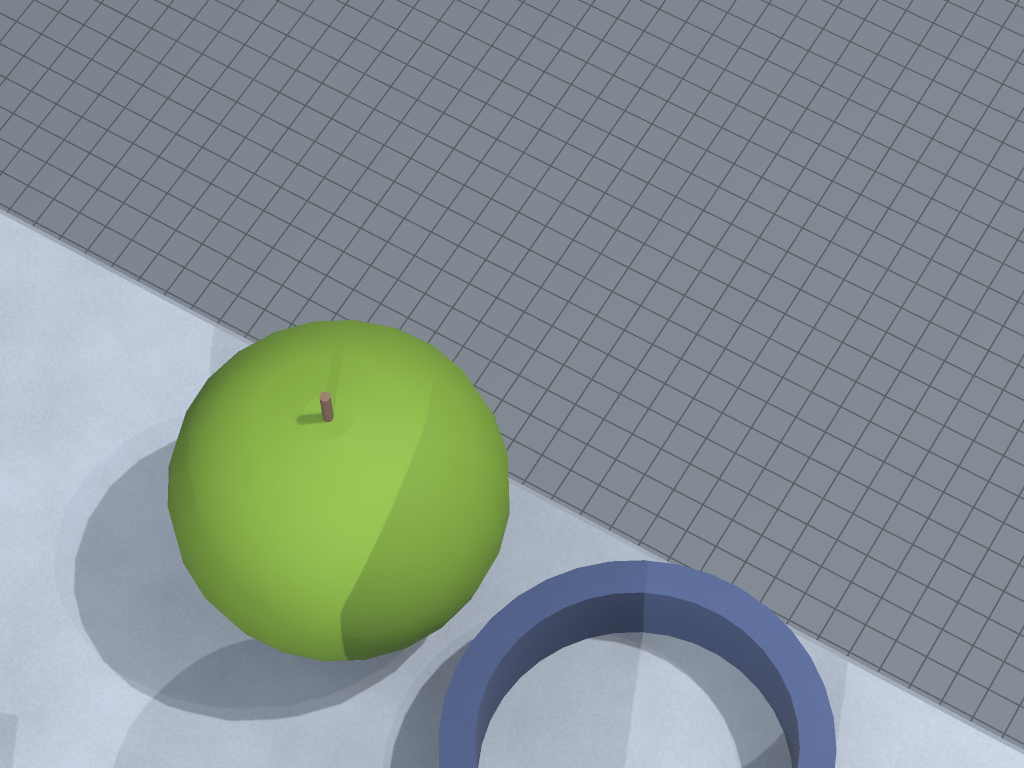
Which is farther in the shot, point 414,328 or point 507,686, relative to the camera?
point 414,328

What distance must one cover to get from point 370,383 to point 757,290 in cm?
82.5

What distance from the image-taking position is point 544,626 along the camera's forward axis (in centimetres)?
71.5

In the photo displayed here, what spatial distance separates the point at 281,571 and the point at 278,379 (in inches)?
1.76

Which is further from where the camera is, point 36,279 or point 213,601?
point 36,279

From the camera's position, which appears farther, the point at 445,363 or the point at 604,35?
the point at 604,35

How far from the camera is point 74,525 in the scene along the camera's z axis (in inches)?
29.59

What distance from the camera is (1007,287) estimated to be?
1.492m

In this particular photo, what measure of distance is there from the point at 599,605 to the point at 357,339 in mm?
89

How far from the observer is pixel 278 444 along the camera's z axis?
67.8 cm

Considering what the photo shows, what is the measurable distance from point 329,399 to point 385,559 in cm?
3.9

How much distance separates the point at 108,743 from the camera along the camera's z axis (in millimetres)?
724

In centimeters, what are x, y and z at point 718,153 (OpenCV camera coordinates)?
(10.6, -11.9, 153.3)

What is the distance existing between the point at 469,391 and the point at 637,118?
0.856m

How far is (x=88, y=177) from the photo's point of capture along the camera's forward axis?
5.030ft

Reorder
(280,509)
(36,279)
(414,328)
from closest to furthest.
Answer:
(280,509)
(36,279)
(414,328)

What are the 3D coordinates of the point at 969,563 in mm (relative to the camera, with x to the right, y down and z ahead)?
(219, 86, 1422)

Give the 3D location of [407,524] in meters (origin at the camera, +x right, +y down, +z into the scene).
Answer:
(-0.024, 0.032, 0.677)

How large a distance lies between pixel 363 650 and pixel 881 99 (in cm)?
90.4

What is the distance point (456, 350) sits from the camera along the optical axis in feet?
4.860

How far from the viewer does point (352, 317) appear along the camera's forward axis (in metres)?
1.491

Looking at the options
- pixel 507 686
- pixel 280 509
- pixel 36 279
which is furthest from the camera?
pixel 36 279

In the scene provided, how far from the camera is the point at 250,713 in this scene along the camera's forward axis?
0.727 metres
